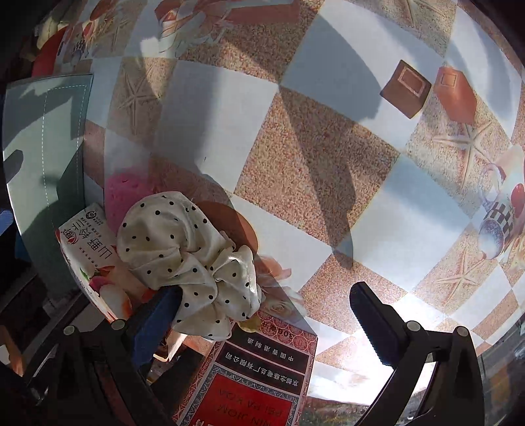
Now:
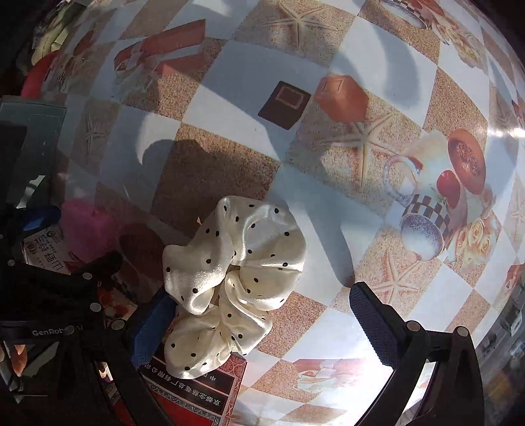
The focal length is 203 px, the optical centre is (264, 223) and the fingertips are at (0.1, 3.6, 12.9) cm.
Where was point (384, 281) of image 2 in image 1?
[455, 274]
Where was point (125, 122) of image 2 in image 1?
[189, 80]
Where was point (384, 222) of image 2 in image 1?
[470, 223]
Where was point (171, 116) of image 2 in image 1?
[263, 76]
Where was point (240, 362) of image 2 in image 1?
[312, 339]
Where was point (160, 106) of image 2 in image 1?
[243, 62]
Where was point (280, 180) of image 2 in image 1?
[397, 171]
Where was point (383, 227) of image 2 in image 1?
[468, 227]
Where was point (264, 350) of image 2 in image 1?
[339, 327]
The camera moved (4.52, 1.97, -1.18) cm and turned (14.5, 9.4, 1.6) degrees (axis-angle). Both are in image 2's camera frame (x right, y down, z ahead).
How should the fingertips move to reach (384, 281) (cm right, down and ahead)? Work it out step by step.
In image 1: (455, 274)
Lens distortion: too large to triangulate
Depth ≈ 11.8 cm
Right of the camera ≈ 8.2 cm
Down from the camera ≈ 4.0 cm
From the fingertips = (right, down, depth) − fingertips = (8.2, 4.0, 11.8) − (0.1, 3.6, 12.9) = (8.1, 0.4, -1.1) cm
Is that point where the fingertips would close? no
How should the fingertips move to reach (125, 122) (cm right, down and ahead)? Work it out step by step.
In image 1: (189, 80)
Lens distortion: too large to triangulate
Depth ≈ 11.9 cm
Right of the camera ≈ -11.2 cm
Down from the camera ≈ -8.2 cm
From the fingertips = (right, down, depth) − fingertips = (-11.2, -8.2, 11.9) − (0.1, 3.6, 12.9) = (-11.3, -11.8, -1.0) cm
Is that point where the fingertips would close? no
